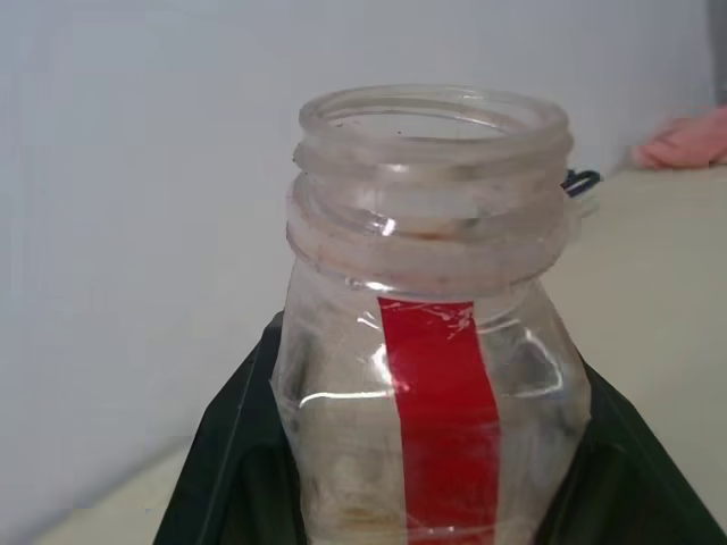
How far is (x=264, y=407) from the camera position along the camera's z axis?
0.212 ft

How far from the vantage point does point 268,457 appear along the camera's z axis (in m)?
0.059

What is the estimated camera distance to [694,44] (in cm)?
78.0

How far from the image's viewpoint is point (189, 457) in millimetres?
61

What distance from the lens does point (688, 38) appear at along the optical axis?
77.6cm

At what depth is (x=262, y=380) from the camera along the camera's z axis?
0.069m

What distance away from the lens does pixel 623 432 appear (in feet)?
0.216

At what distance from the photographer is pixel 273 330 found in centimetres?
7.7
